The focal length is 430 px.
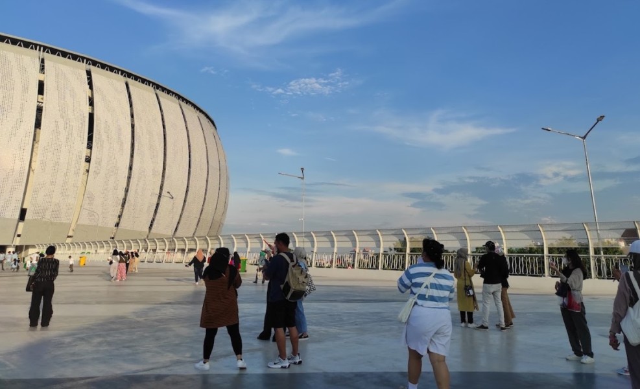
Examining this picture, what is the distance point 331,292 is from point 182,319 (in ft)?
20.9

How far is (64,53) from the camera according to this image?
70375 mm

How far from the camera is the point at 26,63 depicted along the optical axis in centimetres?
6397

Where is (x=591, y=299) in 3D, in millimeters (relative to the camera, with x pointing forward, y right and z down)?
(12594, 8006, 3086)

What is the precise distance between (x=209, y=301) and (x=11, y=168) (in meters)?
70.0

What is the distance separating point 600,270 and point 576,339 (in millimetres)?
12014

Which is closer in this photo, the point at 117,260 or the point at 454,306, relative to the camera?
the point at 454,306

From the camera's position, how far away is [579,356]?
17.6 ft

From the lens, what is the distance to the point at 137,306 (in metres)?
9.86

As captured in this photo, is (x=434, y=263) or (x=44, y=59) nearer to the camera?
(x=434, y=263)

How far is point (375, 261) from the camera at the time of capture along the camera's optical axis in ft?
70.5

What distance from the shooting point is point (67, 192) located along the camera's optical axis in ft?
216

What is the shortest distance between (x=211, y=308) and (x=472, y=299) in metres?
4.96

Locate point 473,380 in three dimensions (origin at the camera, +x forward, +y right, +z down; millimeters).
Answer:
(4422, 1583, 1929)

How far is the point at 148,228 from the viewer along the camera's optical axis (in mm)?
75250

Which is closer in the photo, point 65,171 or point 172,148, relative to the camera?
point 65,171

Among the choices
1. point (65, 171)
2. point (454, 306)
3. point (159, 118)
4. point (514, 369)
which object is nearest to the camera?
point (514, 369)

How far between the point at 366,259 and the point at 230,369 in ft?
57.5

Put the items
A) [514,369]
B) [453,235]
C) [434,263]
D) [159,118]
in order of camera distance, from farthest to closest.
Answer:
1. [159,118]
2. [453,235]
3. [514,369]
4. [434,263]

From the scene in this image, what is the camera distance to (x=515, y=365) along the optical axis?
199 inches

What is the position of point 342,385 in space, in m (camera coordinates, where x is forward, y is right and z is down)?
(4.19, 0.22, 1.87)

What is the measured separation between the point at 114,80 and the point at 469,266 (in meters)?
79.2

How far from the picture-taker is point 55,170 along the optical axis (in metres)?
64.5
